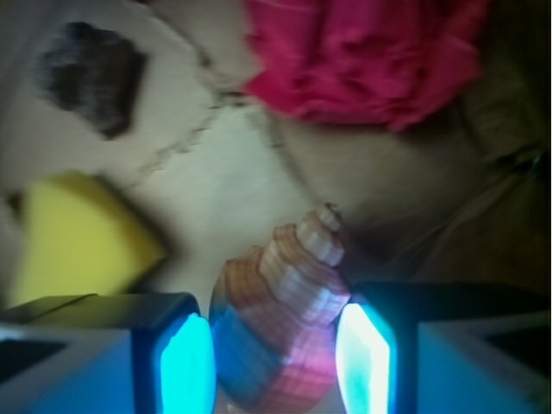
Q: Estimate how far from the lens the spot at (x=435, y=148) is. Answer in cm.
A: 8.8 centimeters.
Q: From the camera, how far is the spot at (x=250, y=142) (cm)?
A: 10.2 centimeters.
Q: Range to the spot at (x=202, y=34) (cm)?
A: 9.9 centimeters.
